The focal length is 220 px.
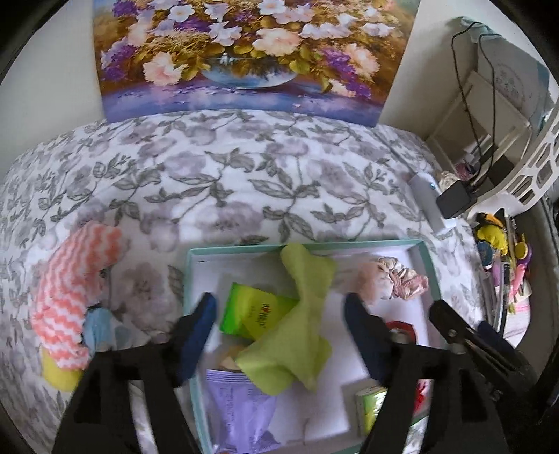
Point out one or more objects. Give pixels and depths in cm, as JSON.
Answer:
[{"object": "teal-rimmed tray", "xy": [204, 276], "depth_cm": 20.6}, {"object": "glossy green packet", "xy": [251, 311], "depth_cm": 17.7}]

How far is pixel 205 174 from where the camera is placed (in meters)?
0.263

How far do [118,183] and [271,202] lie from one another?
0.212 meters

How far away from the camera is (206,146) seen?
289 millimetres

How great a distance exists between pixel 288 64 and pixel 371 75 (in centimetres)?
16.0

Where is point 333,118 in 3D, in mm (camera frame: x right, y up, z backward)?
(111, 246, -376)

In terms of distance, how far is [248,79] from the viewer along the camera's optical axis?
0.296 m

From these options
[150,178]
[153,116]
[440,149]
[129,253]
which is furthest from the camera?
[440,149]

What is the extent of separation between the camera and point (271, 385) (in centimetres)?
15.0

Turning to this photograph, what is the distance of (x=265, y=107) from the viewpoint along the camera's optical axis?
1.139 feet

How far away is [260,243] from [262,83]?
11.39 inches

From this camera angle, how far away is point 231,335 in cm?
18.6

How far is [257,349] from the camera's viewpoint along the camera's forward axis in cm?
14.8

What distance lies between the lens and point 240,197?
0.257 m

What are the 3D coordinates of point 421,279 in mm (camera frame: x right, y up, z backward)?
(170, -47, -211)

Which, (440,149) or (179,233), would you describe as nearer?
(179,233)

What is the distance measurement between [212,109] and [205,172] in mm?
174

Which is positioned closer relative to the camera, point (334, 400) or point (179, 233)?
point (334, 400)
